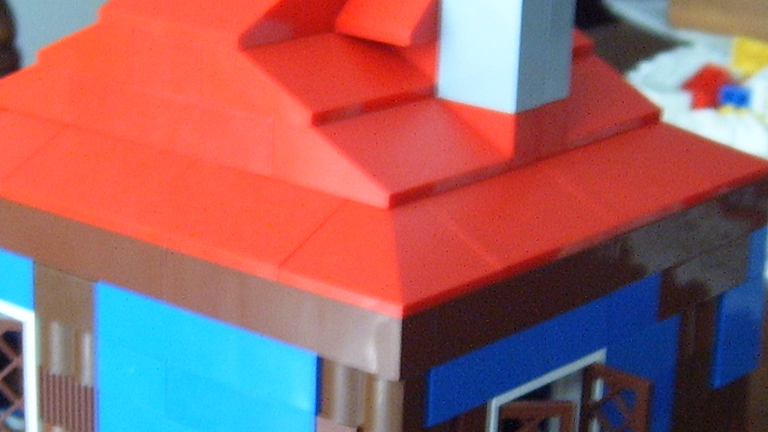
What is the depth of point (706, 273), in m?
0.351
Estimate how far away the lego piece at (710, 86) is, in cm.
98.5
